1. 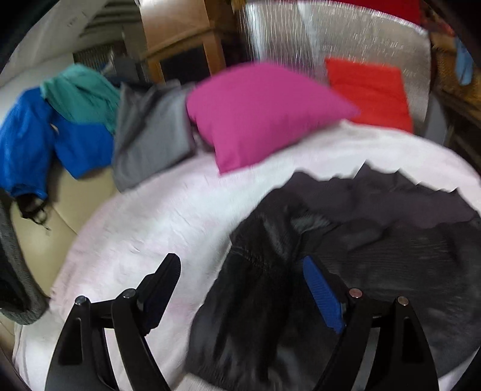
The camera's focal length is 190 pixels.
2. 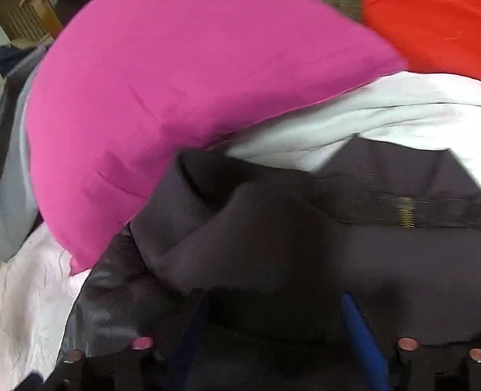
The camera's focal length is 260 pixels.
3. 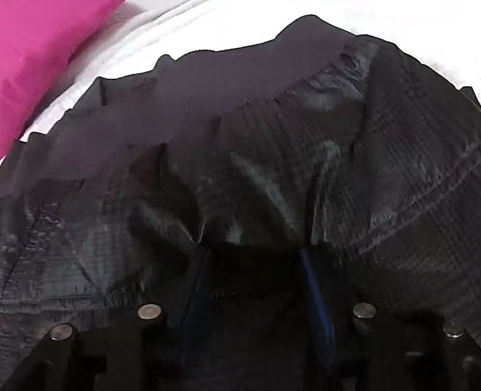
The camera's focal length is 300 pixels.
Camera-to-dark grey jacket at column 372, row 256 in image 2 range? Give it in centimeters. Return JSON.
{"answer_cm": 13.6}
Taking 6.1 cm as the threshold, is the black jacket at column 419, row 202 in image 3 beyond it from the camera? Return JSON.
{"answer": true}
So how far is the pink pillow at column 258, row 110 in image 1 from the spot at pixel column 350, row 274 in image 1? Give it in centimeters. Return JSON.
{"answer_cm": 36.2}
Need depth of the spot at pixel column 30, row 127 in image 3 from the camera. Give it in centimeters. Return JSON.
{"answer_cm": 38.8}
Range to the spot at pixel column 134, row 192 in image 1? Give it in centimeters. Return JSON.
{"answer_cm": 43.8}
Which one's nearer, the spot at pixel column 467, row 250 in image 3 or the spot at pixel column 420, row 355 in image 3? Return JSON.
{"answer": "spot at pixel column 420, row 355 in image 3"}
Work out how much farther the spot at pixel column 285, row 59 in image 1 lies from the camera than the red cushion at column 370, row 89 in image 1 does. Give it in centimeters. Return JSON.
{"answer_cm": 16.2}
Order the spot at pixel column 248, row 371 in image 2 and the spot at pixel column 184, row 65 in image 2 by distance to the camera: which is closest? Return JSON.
{"answer": "spot at pixel column 248, row 371 in image 2"}
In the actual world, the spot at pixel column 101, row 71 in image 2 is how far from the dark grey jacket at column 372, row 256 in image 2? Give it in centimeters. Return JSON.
{"answer_cm": 28.2}
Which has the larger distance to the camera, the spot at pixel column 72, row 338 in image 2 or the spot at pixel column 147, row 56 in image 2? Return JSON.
{"answer": "spot at pixel column 147, row 56 in image 2"}
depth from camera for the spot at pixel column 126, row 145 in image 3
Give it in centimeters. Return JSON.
{"answer_cm": 19.2}
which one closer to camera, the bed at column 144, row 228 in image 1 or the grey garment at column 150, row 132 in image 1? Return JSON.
{"answer": "bed"}
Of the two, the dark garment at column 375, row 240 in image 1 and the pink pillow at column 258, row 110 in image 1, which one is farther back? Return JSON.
{"answer": "pink pillow"}
